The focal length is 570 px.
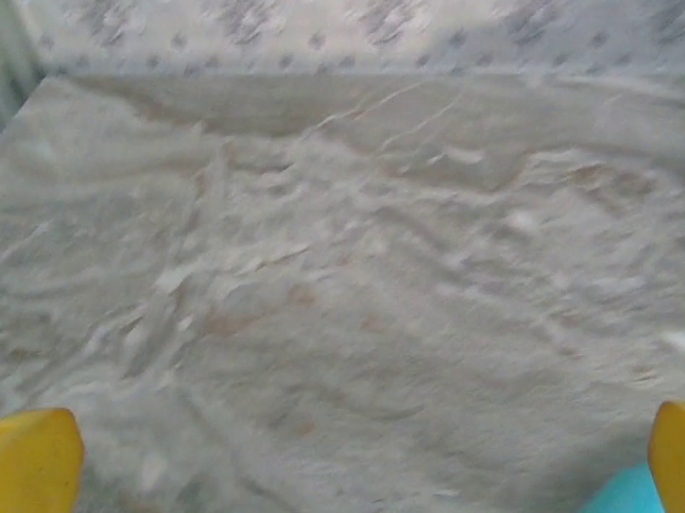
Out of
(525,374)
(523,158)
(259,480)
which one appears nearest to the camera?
(259,480)

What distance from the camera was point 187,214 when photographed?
13.87 inches

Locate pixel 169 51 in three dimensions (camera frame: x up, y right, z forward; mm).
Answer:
(175, -147, 475)

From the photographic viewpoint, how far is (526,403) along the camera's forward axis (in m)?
0.261

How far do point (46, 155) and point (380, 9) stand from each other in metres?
0.272

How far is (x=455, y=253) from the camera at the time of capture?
12.70 inches

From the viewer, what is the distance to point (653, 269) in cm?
30.9

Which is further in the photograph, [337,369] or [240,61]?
[240,61]

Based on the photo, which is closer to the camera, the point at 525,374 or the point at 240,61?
the point at 525,374

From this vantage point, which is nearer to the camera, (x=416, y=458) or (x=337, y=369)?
(x=416, y=458)

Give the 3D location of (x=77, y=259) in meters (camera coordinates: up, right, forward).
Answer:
(-0.001, -0.153, 0.331)

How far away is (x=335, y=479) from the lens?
24.3cm

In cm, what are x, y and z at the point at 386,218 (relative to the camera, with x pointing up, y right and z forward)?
(2.3, 2.7, 34.3)

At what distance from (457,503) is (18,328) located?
235mm

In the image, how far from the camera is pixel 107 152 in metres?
0.396

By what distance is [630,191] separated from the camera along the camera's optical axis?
0.350m

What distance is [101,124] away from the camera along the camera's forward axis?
16.52 inches

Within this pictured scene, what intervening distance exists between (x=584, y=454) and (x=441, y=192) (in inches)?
6.79

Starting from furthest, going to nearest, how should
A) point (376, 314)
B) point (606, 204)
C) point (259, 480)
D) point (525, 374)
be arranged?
point (606, 204), point (376, 314), point (525, 374), point (259, 480)

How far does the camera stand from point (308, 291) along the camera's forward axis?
1.015ft

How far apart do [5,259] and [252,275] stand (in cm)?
14.8

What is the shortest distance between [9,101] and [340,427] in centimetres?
41.5

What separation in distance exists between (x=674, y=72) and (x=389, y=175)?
268 mm
